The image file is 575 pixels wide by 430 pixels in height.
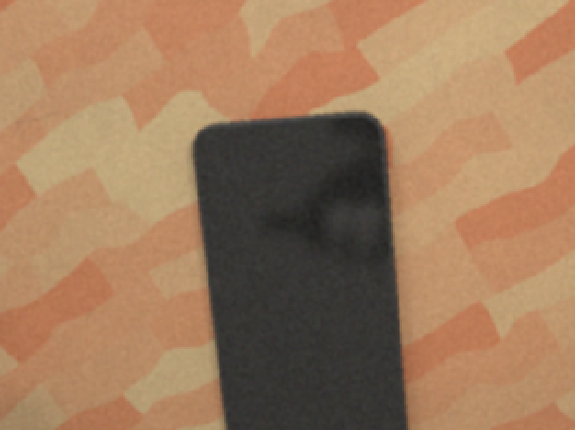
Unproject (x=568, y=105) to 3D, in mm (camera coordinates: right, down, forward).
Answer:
(102, -40, 204)

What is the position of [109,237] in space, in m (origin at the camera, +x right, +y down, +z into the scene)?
(-0.069, 0.009, 0.238)

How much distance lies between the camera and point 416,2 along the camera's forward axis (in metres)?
0.21

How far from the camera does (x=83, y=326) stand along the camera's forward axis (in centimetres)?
24.7

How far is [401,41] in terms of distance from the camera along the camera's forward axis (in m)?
0.21

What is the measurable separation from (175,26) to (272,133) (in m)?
0.05

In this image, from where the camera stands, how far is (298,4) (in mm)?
212

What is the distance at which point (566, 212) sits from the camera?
210 mm

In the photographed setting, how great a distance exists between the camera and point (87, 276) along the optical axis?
0.796 feet

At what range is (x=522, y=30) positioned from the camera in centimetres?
20.2

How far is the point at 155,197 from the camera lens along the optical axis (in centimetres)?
23.3
